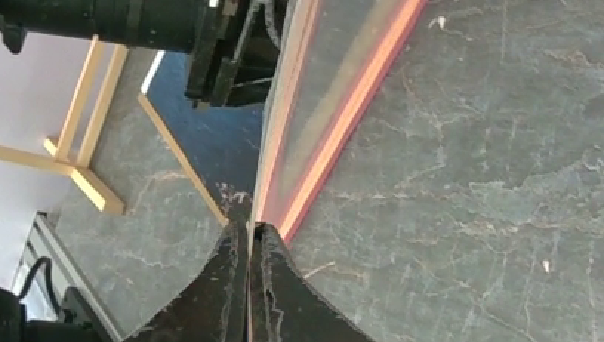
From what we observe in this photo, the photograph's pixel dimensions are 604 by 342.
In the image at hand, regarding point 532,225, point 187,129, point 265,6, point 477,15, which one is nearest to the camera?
point 532,225

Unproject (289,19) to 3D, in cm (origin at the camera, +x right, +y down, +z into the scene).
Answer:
(-0.9, -9.9, 41.9)

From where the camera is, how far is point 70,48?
0.81 metres

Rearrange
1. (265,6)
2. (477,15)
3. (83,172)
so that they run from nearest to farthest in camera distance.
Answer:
(265,6), (477,15), (83,172)

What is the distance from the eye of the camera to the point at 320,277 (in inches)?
16.15

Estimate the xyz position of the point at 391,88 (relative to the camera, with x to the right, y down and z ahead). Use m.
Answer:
(0.055, -0.051, 0.401)

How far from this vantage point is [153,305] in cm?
56.4

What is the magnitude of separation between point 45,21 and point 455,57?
8.97 inches

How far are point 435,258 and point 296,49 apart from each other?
171 millimetres

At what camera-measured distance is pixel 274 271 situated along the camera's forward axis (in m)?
0.11

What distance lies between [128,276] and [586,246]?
0.45m

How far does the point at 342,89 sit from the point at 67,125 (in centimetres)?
43.4

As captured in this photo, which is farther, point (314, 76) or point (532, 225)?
point (314, 76)

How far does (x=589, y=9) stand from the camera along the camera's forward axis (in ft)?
1.03

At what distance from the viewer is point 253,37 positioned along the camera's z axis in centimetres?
35.1

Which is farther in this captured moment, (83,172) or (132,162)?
(83,172)

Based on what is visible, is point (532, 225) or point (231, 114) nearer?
point (532, 225)

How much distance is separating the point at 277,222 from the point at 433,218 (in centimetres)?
13.4

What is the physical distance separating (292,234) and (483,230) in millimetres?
149

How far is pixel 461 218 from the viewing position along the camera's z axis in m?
0.34

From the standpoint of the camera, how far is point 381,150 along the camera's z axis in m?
0.40

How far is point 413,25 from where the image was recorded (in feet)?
1.31

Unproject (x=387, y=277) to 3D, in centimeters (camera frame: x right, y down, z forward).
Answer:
(4.8, 6.0, 36.8)
